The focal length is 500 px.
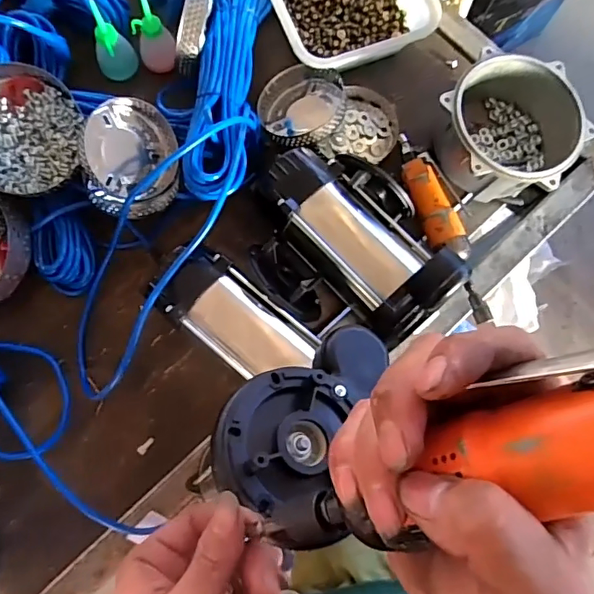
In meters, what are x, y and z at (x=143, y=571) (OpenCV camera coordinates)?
(-0.082, 0.145, 0.265)

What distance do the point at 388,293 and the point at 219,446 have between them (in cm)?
25.7

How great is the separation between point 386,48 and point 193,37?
0.243 m

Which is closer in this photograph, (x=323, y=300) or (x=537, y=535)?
(x=537, y=535)

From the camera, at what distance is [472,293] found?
599mm

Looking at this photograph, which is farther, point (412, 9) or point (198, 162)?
point (412, 9)

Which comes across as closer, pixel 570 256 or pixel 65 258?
pixel 65 258

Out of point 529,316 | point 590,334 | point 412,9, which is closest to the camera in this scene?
point 412,9

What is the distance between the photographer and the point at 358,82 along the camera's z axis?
2.227 feet

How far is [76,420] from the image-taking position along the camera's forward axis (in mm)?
576

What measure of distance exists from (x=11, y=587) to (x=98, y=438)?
0.179 m

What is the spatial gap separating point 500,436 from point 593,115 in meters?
2.049

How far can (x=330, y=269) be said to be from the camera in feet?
1.837

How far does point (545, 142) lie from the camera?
636 millimetres

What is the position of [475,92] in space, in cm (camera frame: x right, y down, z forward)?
(22.3, -25.9, 65.0)

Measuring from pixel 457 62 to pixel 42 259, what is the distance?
58.4 centimetres

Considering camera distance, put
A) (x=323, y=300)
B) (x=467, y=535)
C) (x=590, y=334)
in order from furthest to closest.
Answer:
(x=590, y=334) > (x=323, y=300) > (x=467, y=535)

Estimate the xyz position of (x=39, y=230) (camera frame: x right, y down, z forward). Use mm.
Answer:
(-304, -79, 574)

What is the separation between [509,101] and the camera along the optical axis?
650mm

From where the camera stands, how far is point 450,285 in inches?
17.58

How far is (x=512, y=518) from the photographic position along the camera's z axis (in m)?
0.148

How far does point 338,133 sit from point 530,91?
0.232 meters

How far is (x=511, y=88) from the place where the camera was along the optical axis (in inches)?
25.09
